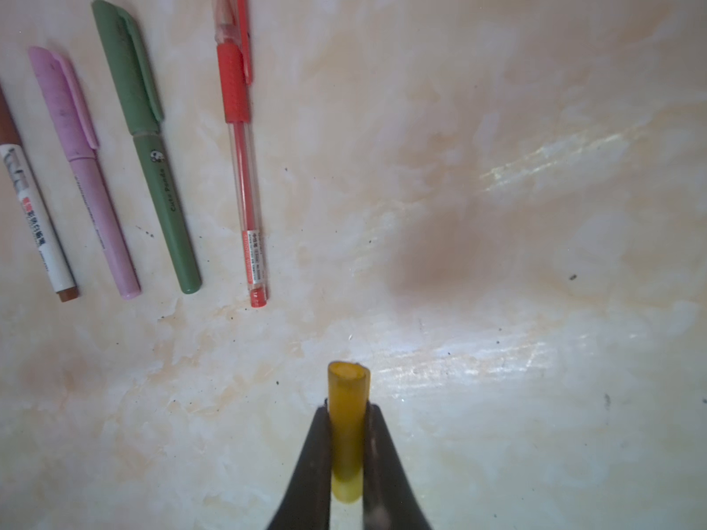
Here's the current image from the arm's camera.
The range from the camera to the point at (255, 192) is 14.5 cm.
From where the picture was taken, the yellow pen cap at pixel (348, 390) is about 8.1 cm away.
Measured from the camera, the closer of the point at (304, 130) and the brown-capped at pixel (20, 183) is the point at (304, 130).
